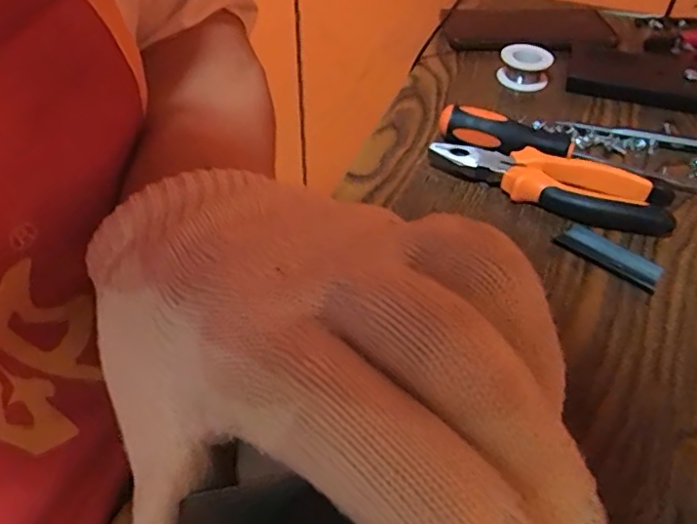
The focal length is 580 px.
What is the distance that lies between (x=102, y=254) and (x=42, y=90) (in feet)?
0.183

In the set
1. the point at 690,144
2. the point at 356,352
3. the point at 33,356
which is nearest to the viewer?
the point at 356,352

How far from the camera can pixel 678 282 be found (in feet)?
1.013

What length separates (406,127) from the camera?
1.409 ft

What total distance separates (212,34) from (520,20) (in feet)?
1.126

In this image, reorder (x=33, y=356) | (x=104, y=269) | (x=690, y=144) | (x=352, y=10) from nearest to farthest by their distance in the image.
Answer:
1. (x=104, y=269)
2. (x=33, y=356)
3. (x=690, y=144)
4. (x=352, y=10)

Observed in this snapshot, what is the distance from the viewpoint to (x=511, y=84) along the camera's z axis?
478mm

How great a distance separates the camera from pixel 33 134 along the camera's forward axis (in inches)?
7.55

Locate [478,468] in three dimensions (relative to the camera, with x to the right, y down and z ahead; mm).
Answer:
(23, 36, 100)

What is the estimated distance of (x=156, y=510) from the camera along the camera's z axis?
165 millimetres

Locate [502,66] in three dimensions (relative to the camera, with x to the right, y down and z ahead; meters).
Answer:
(0.130, -0.164, 0.482)

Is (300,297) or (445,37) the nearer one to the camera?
(300,297)

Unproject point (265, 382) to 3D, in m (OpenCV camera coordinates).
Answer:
(-0.016, 0.024, 0.117)

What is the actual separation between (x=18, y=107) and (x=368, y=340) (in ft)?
0.455

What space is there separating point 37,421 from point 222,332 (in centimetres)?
12.0

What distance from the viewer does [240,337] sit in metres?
0.127

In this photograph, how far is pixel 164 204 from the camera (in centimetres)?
18.7

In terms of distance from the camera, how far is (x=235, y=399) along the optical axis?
0.398ft

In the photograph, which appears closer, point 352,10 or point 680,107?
point 680,107

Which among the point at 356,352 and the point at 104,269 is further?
the point at 104,269

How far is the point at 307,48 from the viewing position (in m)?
0.772

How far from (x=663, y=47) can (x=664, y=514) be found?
0.423 metres

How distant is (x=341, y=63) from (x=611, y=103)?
40.3 cm
